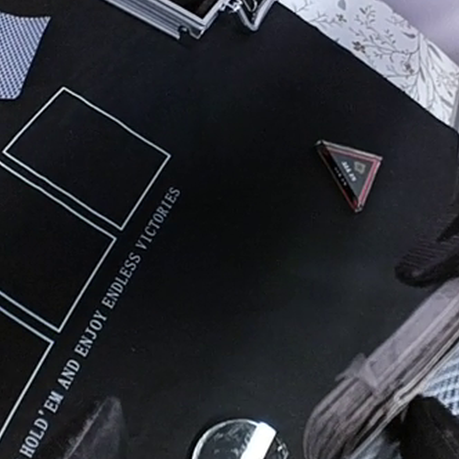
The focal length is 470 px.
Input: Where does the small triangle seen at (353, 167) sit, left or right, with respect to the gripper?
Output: right
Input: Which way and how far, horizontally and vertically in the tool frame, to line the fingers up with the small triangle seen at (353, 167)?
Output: 78 mm to the right and 73 mm down
